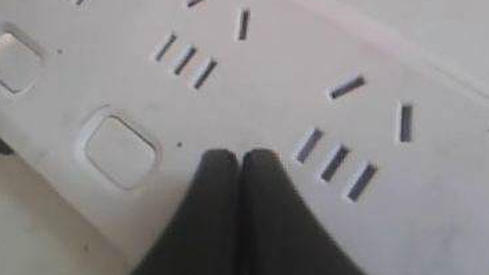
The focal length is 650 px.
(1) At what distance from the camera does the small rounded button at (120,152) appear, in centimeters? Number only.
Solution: 13.0
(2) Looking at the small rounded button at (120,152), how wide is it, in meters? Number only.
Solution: 0.010
